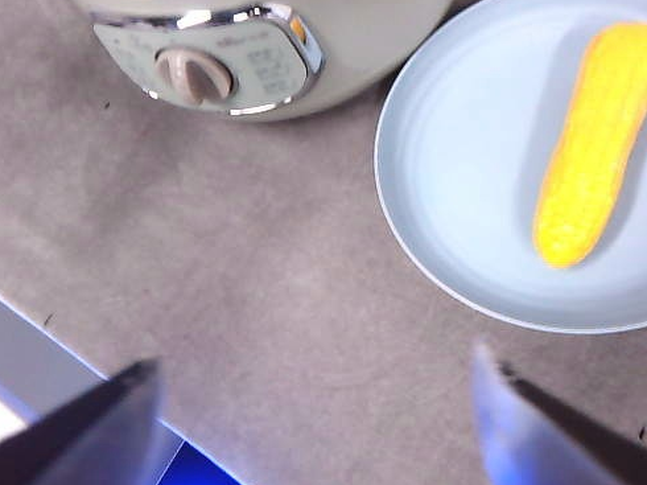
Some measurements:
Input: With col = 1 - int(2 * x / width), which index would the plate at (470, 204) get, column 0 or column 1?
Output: column 0
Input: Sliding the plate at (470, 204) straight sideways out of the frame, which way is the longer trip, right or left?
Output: left
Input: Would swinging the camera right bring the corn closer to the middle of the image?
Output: yes
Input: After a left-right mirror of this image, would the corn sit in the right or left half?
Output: left
